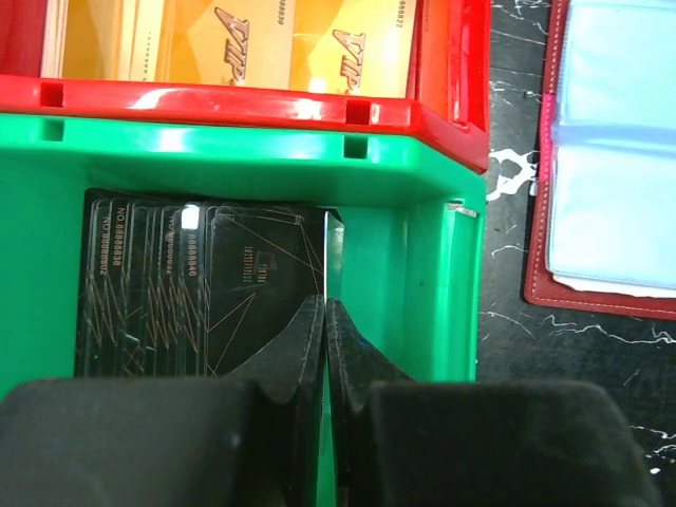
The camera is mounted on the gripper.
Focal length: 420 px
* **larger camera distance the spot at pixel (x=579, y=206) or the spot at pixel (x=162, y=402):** spot at pixel (x=579, y=206)
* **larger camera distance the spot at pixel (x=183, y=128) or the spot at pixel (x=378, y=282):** spot at pixel (x=378, y=282)
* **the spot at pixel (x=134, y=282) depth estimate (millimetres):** 177
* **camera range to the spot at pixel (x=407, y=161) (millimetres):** 121
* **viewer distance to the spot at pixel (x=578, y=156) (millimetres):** 190
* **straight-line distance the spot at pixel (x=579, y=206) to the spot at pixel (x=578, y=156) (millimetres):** 23
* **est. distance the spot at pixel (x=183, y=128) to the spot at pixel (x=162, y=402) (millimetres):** 105
